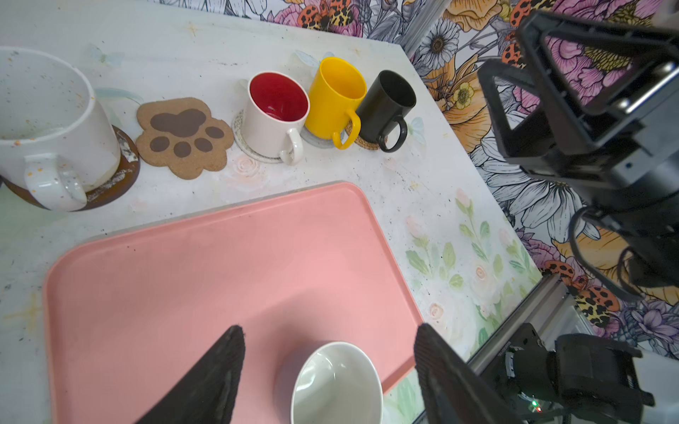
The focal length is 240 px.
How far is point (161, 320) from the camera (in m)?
0.242
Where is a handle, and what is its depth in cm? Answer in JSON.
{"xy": [50, 175], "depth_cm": 17.6}
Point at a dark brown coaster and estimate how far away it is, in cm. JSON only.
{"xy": [100, 196], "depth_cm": 25.6}
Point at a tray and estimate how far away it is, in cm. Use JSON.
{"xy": [284, 265], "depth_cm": 31.5}
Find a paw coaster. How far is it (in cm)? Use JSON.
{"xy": [185, 140], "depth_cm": 32.4}
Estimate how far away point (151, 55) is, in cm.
36.4
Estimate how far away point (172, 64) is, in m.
0.372
